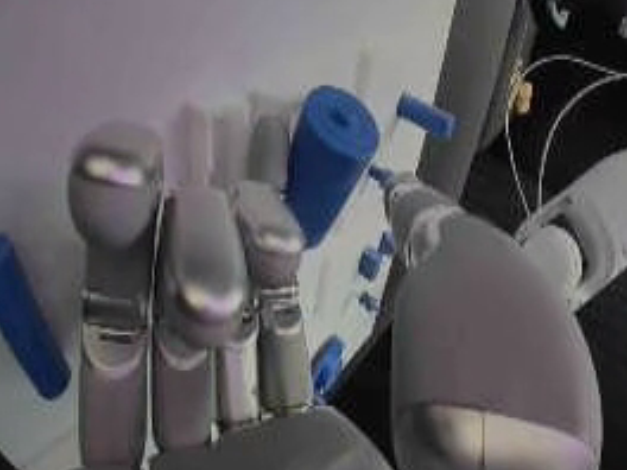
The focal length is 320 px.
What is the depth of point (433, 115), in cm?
22.1
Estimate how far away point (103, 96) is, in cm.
8.7
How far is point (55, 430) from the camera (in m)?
0.107
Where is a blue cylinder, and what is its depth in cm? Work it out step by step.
Location: (328, 155)
Endpoints: (291, 147), (354, 185)
Apparent size = √((354 − 291)² + (185 − 147)²) = 74 px
True size ≈ 3.0 cm
Depth = focal length × true size / apparent size = 320 × 3.0 / 74 = 13.0 cm
